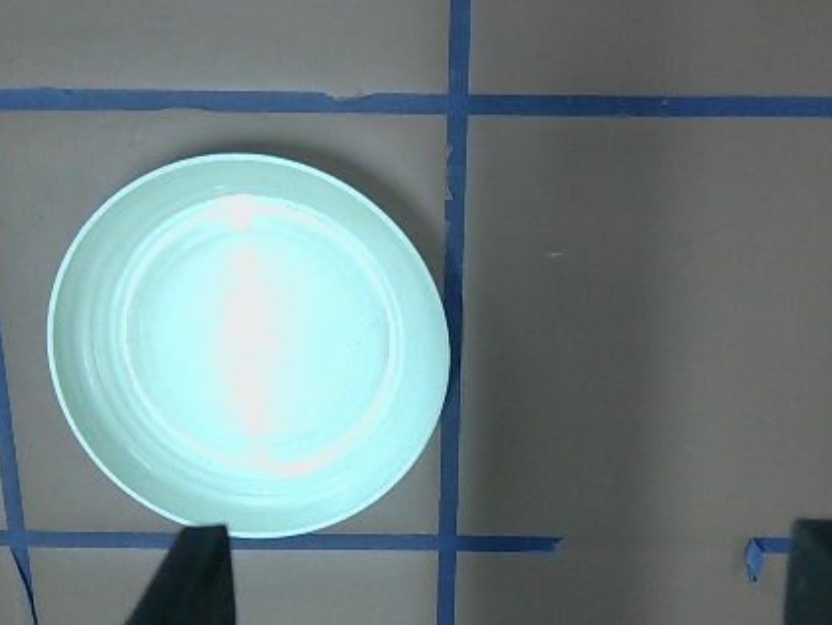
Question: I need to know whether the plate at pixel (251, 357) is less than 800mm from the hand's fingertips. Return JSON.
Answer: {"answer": true}

